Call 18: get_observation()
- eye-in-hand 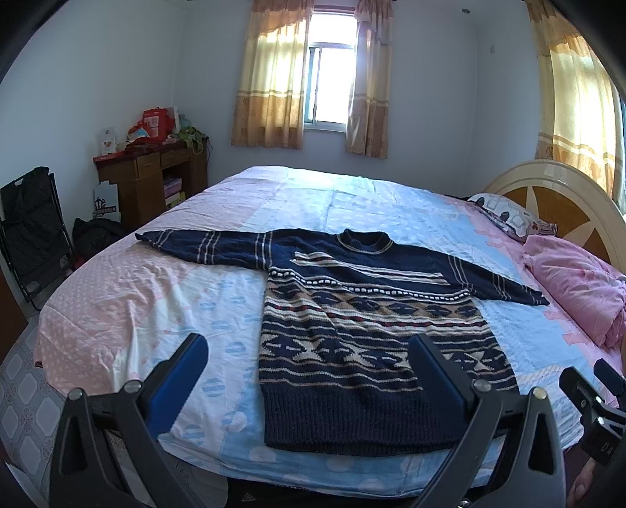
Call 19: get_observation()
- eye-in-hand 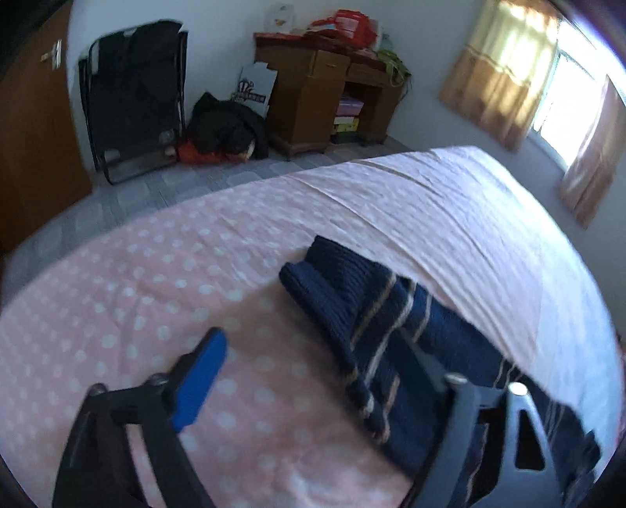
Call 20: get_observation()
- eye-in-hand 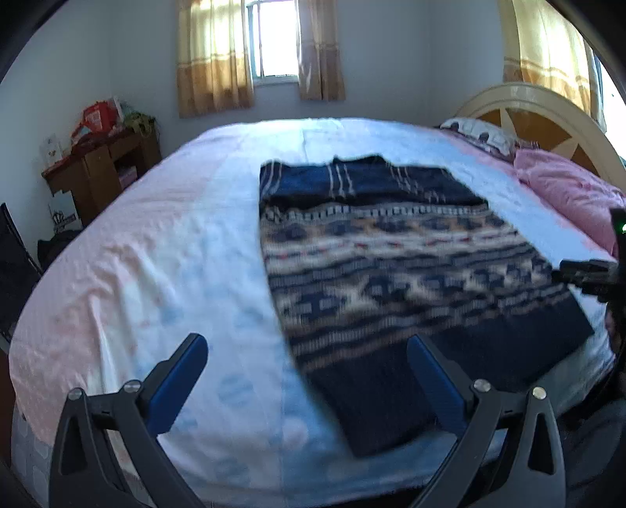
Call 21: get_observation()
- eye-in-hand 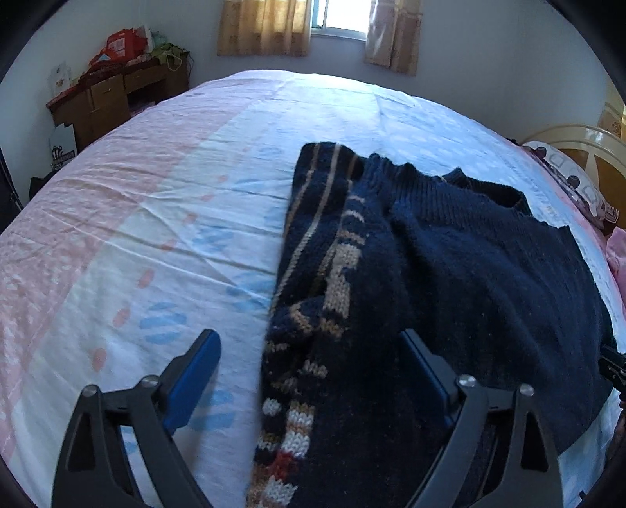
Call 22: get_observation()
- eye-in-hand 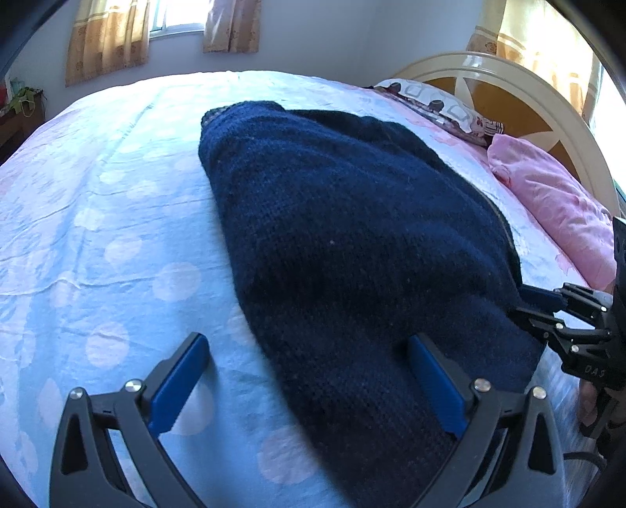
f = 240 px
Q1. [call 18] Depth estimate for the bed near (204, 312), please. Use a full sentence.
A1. In camera coordinates, the bed near (204, 312) has a depth of 15.1 inches.

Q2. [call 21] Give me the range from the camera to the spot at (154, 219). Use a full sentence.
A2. From the lens, the spot at (154, 219) is about 6.6 inches away.

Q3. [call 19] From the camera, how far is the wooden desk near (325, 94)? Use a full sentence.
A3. Measured from the camera, the wooden desk near (325, 94) is 44.3 inches away.

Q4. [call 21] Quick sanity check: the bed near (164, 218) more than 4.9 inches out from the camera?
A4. yes

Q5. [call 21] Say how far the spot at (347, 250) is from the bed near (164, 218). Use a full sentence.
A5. The distance from the spot at (347, 250) to the bed near (164, 218) is 5.9 inches.

